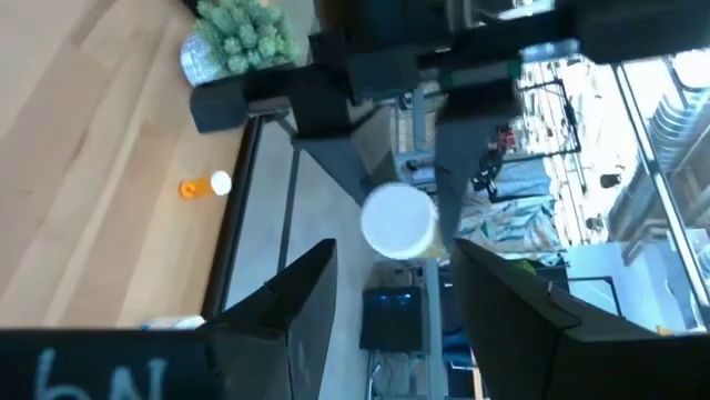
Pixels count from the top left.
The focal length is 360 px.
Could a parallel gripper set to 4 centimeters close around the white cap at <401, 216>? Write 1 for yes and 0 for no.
1
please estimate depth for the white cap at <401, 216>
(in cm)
Approx. 13.5 centimeters.
